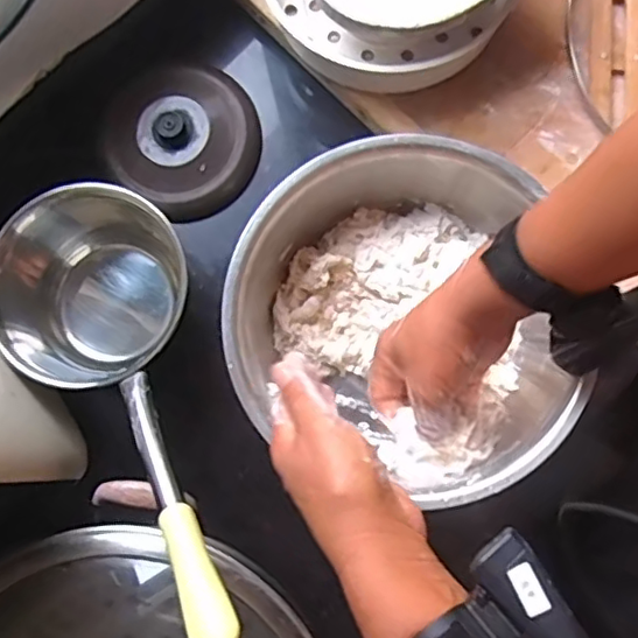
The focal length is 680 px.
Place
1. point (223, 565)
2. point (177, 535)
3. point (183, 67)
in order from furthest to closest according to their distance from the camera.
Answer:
1. point (183, 67)
2. point (223, 565)
3. point (177, 535)

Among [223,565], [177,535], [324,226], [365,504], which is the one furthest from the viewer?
[324,226]

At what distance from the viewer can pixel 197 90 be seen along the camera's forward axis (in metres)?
0.625

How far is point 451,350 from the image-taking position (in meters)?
0.458

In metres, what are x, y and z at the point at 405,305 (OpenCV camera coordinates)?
(0.071, -0.012, 0.560)

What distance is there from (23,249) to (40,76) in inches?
6.64

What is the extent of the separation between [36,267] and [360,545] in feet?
1.095

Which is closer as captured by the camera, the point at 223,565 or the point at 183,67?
the point at 223,565

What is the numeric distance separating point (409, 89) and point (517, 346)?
0.787 ft

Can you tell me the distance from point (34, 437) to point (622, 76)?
56.2cm

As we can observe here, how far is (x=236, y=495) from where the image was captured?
62.5cm

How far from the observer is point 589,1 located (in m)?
0.585

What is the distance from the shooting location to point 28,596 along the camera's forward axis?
1.849ft

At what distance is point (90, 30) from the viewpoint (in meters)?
0.607

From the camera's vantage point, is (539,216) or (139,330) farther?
(139,330)

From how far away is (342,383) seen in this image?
592mm

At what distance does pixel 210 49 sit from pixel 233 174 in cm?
13.0

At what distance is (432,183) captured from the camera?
55.2 cm

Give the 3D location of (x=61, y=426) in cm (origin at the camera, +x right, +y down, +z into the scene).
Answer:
(-20.9, 8.7, 55.3)

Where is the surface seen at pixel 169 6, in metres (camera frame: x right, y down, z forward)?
(-0.137, -0.286, 0.623)

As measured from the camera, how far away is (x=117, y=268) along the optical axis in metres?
0.618

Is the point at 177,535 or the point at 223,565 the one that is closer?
the point at 177,535

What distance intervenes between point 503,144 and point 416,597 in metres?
0.391
